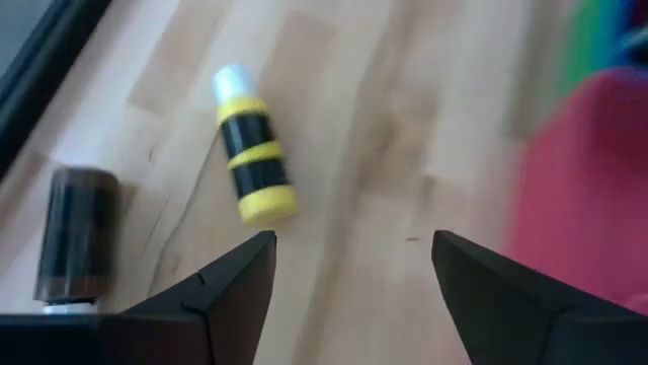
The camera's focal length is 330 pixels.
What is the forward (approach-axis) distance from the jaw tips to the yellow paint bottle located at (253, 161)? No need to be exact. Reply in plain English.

Along where the gripper points, the separation between its tips and the yellow paint bottle located at (253, 161) is 4 in.

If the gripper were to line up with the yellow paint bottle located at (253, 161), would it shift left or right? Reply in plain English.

For alignment with the yellow paint bottle located at (253, 161), the direction of travel is left.

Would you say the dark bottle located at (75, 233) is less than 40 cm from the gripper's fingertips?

yes

